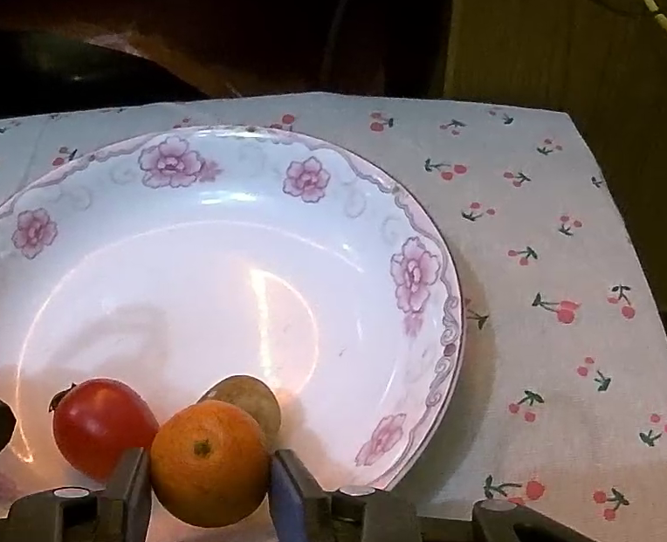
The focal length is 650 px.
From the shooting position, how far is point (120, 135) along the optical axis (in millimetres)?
311

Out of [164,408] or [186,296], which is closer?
[164,408]

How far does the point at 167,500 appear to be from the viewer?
0.129 metres

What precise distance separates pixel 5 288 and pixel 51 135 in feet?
0.414

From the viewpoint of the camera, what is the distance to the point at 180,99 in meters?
0.360

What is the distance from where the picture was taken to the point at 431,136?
0.301 metres

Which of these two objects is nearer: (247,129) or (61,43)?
(247,129)

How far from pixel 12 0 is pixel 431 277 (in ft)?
1.049

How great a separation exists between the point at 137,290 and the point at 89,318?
2.1cm

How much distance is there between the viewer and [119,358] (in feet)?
0.702

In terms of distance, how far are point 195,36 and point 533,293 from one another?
0.238m

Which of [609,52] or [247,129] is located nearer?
[247,129]

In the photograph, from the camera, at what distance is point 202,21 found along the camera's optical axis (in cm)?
35.5

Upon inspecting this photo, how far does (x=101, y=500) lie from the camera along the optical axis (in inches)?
3.85

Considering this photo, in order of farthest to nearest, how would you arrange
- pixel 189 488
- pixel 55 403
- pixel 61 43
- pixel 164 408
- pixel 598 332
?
pixel 61 43 > pixel 598 332 > pixel 164 408 > pixel 55 403 > pixel 189 488

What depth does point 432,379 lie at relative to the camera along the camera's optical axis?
179 mm

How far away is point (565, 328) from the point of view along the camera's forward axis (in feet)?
0.744

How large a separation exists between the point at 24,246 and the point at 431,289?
15.3cm

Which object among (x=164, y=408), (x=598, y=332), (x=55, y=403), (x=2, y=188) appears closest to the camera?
(x=55, y=403)

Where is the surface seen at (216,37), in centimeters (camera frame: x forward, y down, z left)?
(35.8, -13.8, 6.5)

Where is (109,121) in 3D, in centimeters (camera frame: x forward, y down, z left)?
(32.1, -8.0, 11.6)

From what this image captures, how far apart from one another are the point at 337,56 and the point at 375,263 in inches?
8.80

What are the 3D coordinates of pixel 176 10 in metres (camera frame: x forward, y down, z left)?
(0.348, -0.153, 0.086)
